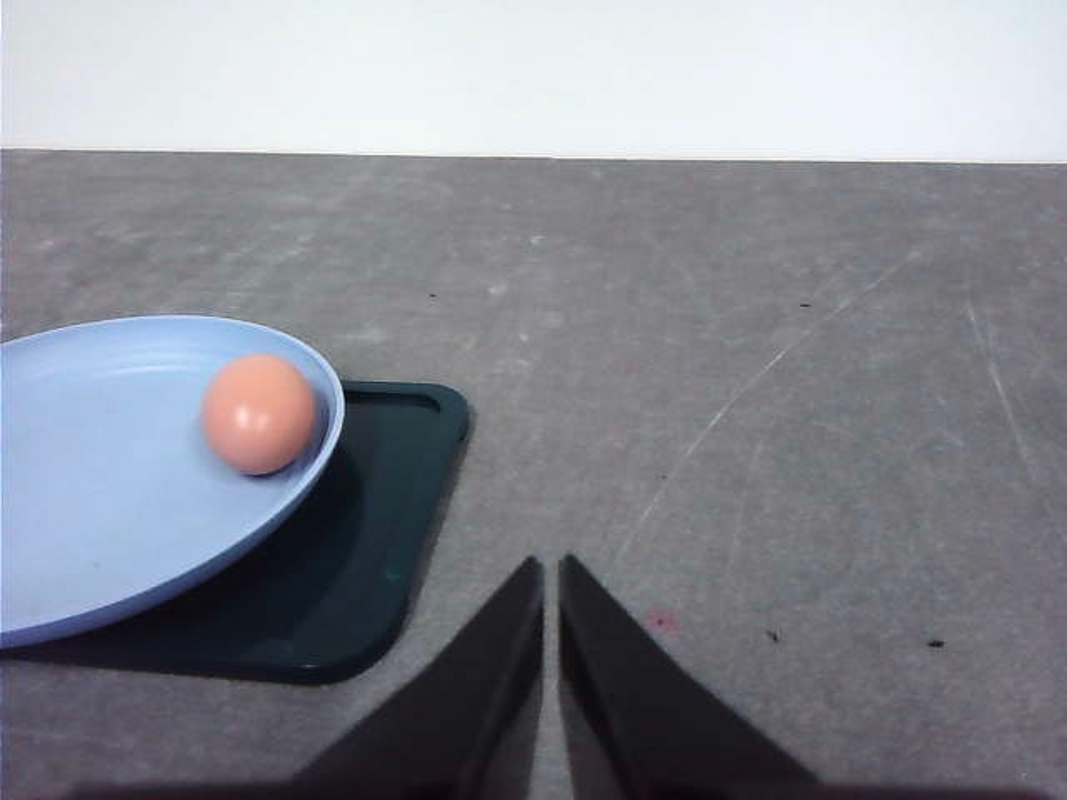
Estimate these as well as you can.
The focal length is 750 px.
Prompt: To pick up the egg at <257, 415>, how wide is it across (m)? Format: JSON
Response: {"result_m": 0.045}

